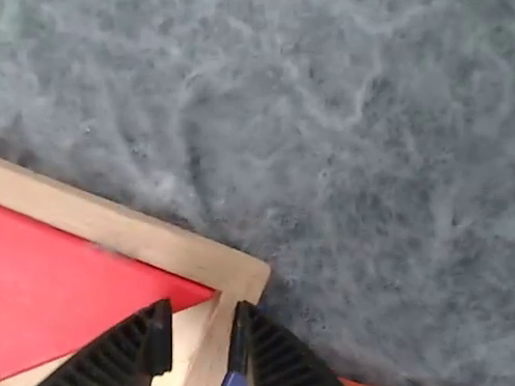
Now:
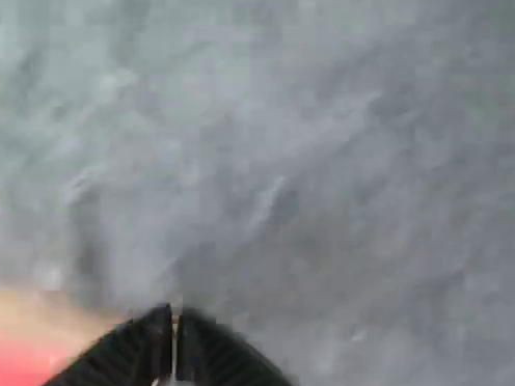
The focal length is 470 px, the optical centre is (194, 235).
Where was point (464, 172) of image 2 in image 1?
out of view
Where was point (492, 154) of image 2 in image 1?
out of view
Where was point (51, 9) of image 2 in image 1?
out of view
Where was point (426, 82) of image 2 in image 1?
out of view
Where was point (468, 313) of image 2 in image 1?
out of view
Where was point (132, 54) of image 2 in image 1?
out of view
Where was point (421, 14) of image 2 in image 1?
out of view
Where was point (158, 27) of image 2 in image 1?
out of view
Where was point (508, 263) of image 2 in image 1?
out of view
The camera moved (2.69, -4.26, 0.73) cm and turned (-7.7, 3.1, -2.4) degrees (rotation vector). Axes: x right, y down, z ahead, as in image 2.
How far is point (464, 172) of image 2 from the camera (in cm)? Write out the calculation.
Match in image 1: out of view, so can't triangulate
Depth by eye ≈ 10.9 cm
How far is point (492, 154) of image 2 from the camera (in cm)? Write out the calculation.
Match in image 1: out of view, so can't triangulate
Depth by eye ≈ 10.7 cm
